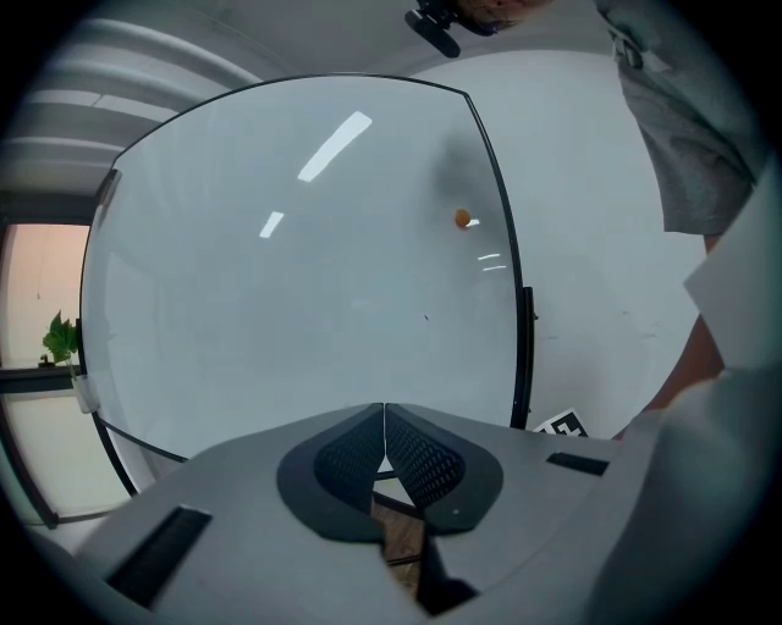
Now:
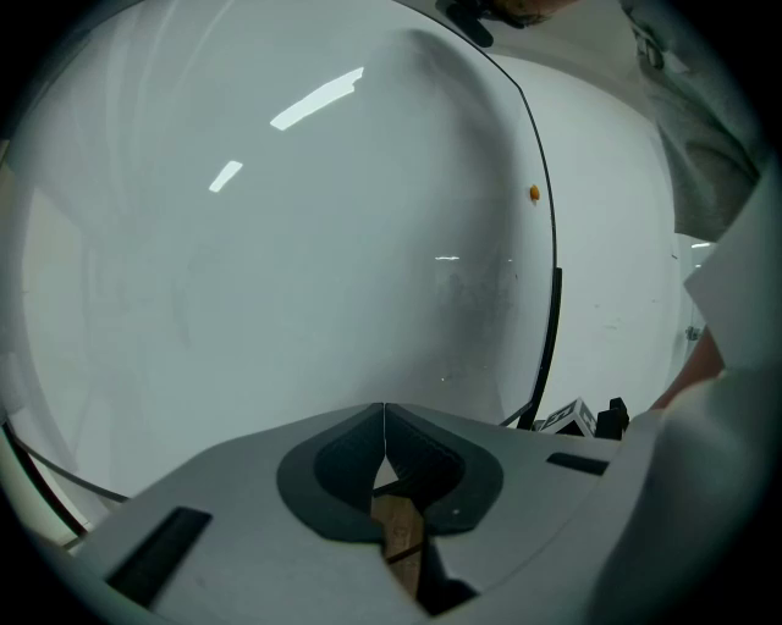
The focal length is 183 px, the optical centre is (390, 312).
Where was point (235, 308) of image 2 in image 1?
[222, 359]
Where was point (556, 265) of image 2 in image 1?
[523, 285]
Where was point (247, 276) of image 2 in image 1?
[225, 345]
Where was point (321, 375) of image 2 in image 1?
[260, 393]
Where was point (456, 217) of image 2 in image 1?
[334, 290]
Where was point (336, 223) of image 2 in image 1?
[256, 317]
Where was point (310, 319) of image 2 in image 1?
[251, 365]
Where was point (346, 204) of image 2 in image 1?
[259, 305]
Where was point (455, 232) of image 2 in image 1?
[334, 301]
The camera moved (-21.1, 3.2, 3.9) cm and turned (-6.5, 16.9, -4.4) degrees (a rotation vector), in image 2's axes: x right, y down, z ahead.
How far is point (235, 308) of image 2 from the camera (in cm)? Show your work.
Match in image 1: (222, 359)
Lens distortion: too large to triangulate
Depth by eye ≈ 10.2 cm
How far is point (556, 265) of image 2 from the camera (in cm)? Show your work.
Match in image 1: (523, 285)
Lens distortion: too large to triangulate
Depth by eye ≈ 32.3 cm
